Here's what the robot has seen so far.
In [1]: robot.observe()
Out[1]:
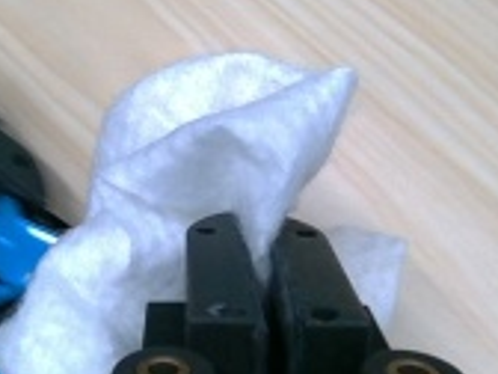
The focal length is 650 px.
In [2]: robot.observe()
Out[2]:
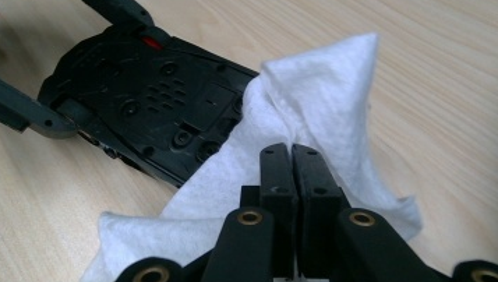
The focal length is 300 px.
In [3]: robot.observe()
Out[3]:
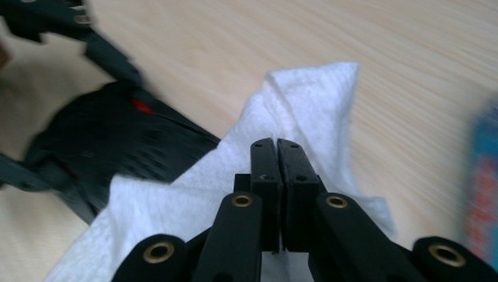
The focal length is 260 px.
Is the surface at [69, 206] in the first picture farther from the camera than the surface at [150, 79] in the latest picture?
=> No
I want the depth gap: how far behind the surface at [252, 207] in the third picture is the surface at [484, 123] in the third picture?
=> 8.8 centimetres
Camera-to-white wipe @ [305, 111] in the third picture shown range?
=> 10.6 centimetres
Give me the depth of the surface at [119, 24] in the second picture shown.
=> 17.1 centimetres
